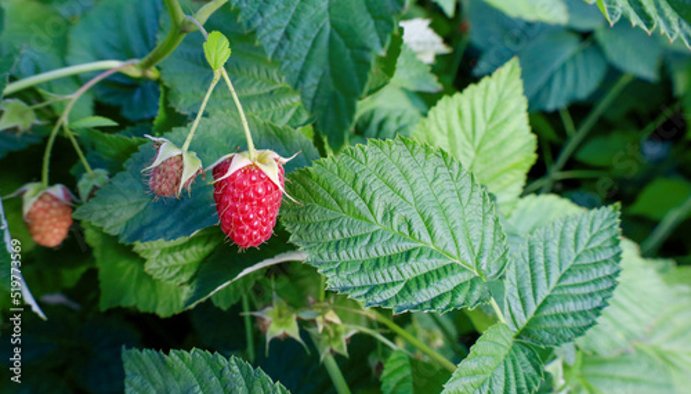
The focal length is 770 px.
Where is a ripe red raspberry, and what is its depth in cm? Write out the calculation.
Pixel: (248, 202)
Opposite edges: (242, 167), (253, 245)
Size in pixels = sqrt((253 - 242)**2 + (245 - 167)**2) = 79 px
True size ~ 2.0 cm
Distance = focal length * true size / size in pixels = 770 * 2.0 / 79 = 19.5 cm
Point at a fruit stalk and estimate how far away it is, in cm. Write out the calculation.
Pixel: (201, 112)
Opposite edges: (183, 151), (217, 72)
Size in pixels = sqrt((217 - 183)**2 + (151 - 72)**2) = 86 px
True size ~ 2.1 cm
Distance = focal length * true size / size in pixels = 770 * 2.1 / 86 = 18.8 cm
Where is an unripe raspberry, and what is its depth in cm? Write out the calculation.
Pixel: (172, 169)
Opposite edges: (172, 143), (172, 197)
Size in pixels = 197 - 143 = 54 px
True size ~ 1.4 cm
Distance = focal length * true size / size in pixels = 770 * 1.4 / 54 = 20.0 cm
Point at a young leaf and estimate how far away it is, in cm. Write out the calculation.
Pixel: (398, 227)
Opposite edges: (288, 188), (503, 263)
Size in pixels = sqrt((503 - 288)**2 + (263 - 188)**2) = 228 px
True size ~ 6.1 cm
Distance = focal length * true size / size in pixels = 770 * 6.1 / 228 = 20.6 cm
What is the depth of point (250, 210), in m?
0.196
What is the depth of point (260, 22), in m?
0.209
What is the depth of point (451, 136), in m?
0.259
